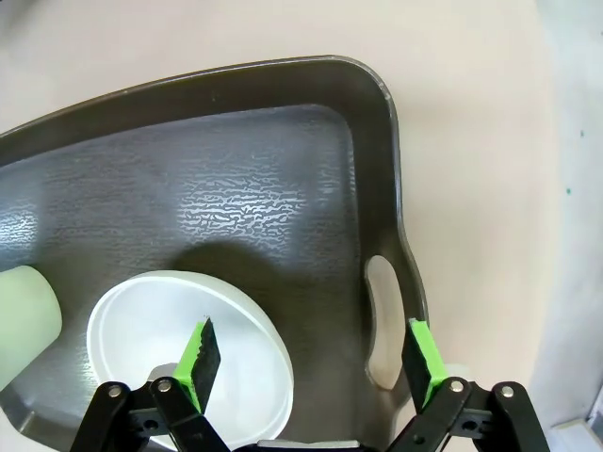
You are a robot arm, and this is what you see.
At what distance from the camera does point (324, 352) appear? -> 20.4 cm.
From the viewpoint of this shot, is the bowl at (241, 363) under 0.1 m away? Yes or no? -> no
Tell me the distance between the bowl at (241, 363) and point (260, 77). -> Just about 15.3 cm.
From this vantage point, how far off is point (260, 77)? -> Roughly 15.4 cm from the viewpoint.
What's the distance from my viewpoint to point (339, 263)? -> About 19.1 cm.
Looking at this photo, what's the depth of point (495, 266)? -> Looks like 19.0 cm.
